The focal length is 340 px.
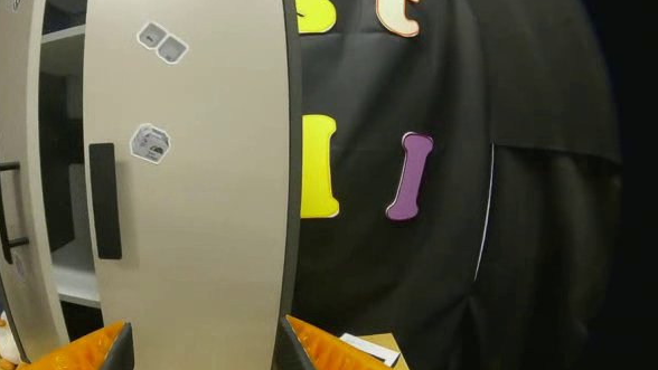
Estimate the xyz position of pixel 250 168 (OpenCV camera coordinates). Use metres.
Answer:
(-0.090, -0.022, 0.381)

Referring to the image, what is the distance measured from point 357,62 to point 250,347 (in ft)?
2.88

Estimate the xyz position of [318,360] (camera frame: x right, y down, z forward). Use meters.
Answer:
(0.002, 0.074, 0.113)

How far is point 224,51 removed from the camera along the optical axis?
1.156 feet

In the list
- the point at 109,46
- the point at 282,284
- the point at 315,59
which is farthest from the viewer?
the point at 315,59

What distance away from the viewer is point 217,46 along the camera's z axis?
0.35 m

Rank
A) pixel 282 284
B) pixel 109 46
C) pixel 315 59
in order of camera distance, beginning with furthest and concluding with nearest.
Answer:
pixel 315 59, pixel 282 284, pixel 109 46

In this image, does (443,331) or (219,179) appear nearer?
(219,179)

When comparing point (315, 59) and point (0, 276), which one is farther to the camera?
point (315, 59)

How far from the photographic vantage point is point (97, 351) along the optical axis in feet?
0.30

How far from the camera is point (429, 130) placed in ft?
3.35

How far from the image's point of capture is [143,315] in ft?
1.19

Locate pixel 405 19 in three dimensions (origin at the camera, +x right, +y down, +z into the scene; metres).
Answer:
(0.331, -0.613, 0.968)

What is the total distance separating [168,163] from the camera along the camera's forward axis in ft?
1.15

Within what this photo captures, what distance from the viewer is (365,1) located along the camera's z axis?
36.84 inches

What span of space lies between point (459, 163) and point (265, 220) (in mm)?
857

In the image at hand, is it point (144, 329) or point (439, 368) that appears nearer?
point (144, 329)

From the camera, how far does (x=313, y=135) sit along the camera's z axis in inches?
36.85

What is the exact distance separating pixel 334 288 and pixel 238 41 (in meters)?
0.87

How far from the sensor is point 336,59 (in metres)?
0.94

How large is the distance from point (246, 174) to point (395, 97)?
740mm

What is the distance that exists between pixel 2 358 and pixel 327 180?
1063 mm

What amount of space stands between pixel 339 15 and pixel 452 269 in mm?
994
